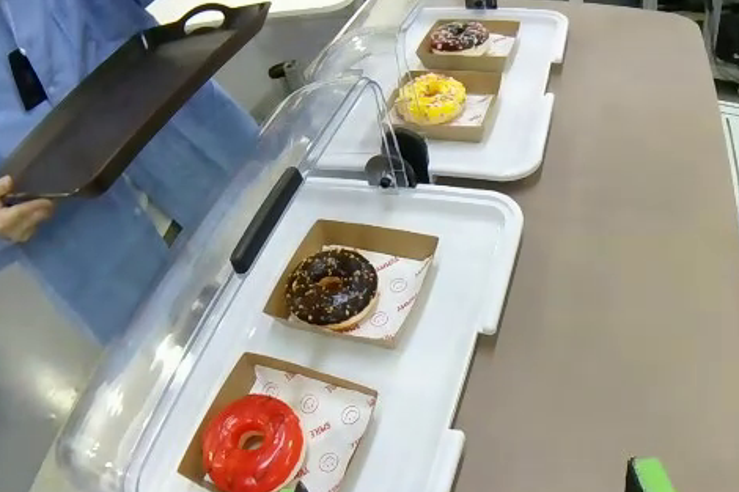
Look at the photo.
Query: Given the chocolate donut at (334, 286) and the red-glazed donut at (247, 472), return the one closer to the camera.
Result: The red-glazed donut
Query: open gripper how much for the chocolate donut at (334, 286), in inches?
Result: About 3.5 inches
